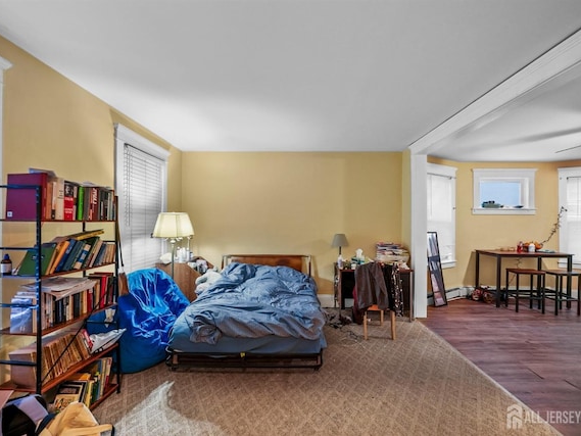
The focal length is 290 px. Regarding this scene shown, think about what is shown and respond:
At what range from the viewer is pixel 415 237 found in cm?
446

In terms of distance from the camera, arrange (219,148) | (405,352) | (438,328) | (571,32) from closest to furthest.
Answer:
(571,32), (405,352), (438,328), (219,148)

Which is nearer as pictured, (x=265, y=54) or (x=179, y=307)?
(x=265, y=54)

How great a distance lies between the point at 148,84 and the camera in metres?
2.52

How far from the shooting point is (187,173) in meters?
4.96

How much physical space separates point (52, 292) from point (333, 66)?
249 centimetres

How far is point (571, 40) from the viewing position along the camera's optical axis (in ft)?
6.18

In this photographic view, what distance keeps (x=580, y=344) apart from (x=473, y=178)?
3066 mm

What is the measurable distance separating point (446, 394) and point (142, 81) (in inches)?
144

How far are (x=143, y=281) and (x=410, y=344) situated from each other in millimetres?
3177

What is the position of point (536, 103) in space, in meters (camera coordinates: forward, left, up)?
(2.95, -2.48, 1.15)

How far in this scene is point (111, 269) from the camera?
3.08 m

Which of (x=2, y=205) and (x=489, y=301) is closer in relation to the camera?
(x=2, y=205)

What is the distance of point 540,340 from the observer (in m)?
3.51

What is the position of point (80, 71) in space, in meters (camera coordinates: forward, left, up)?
(2.33, 1.70, 1.18)

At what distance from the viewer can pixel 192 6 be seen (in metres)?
1.62

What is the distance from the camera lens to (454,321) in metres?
4.24

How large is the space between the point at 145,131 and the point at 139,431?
327 centimetres

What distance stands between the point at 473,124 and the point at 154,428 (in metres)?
3.88

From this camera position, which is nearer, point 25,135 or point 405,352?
point 25,135

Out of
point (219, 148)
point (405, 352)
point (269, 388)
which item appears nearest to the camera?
point (269, 388)

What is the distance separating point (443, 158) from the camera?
5268mm

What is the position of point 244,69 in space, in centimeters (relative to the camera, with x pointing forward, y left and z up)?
(229, 36, 116)
